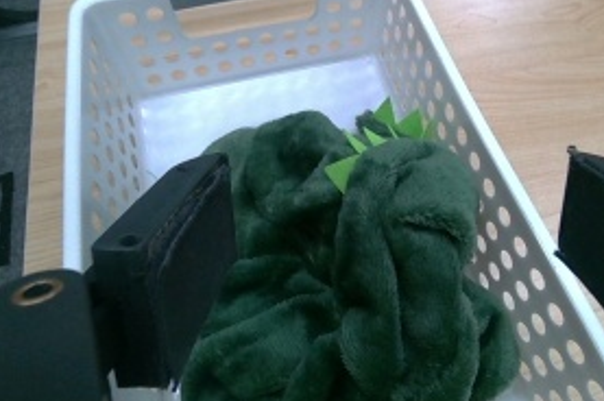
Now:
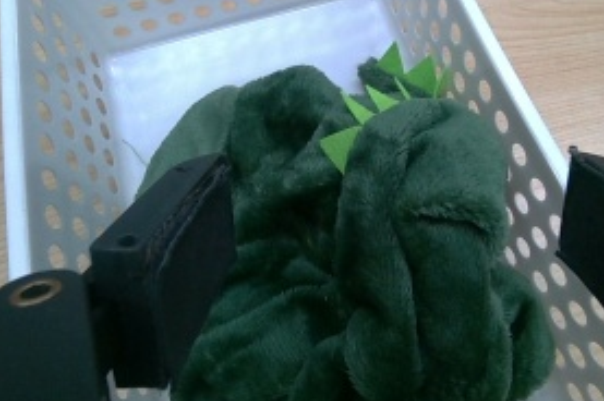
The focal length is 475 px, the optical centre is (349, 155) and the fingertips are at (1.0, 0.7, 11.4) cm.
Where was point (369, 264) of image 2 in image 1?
[363, 263]
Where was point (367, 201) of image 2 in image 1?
[362, 212]
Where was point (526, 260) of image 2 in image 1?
[497, 282]
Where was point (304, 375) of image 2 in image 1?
[302, 366]
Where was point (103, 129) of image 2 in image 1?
[133, 159]
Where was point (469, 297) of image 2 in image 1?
[443, 291]
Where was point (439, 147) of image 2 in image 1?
[421, 171]
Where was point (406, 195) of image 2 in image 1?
[394, 205]
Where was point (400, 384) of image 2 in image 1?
[385, 367]
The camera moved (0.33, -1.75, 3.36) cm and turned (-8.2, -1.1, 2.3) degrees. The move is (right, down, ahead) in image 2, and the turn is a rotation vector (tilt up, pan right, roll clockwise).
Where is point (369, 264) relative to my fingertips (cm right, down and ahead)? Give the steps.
Match in image 1: (363, 263)
Lens distortion: small
Corrected for the turn = (363, 263) rotated by (8.2, 1.1, -2.3) degrees = (375, 193)
Disparity in y = 193 - 264 = -71 px
Pixels from centre = 193 - 155 = 38 px
Depth = (focal length * move down - pixels from centre * move ahead) / disparity = (475 * (-1.75) - 38 * 3.36) / (-71) = (-831.25 - 127.68) / (-71) = -958.93 / (-71) = 13.5 cm
Right of the camera = (x - centre x) * depth / focal length = (369 - 349) * 13.5 / 475 = 0.6 cm
Down from the camera = (y - centre y) * depth / focal length = (264 - 155) * 13.5 / 475 = 3.1 cm
Offset = (right, down, depth) - fingertips = (0.6, 3.1, 13.5) - (1.0, 0.7, 11.4) = (-0.4, 2.4, 2.1) cm
Would the fingertips close on that exact spot? no
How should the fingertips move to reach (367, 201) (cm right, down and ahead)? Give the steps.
Match in image 1: (362, 212)
Lens distortion: small
Corrected for the turn = (362, 212) rotated by (8.2, 1.1, -2.3) degrees = (372, 143)
Disparity in y = 143 - 201 = -58 px
Pixels from centre = 143 - 155 = -12 px
Depth = (focal length * move down - pixels from centre * move ahead) / disparity = (475 * (-1.75) - (-12) * 3.36) / (-58) = (-831.25 - (-40.32)) / (-58) = -790.93 / (-58) = 13.6 cm
Right of the camera = (x - centre x) * depth / focal length = (367 - 349) * 13.6 / 475 = 0.5 cm
Down from the camera = (y - centre y) * depth / focal length = (201 - 155) * 13.6 / 475 = 1.3 cm
Offset = (right, down, depth) - fingertips = (0.5, 1.3, 13.6) - (1.0, 0.7, 11.4) = (-0.5, 0.6, 2.2) cm
Would the fingertips close on that exact spot? no
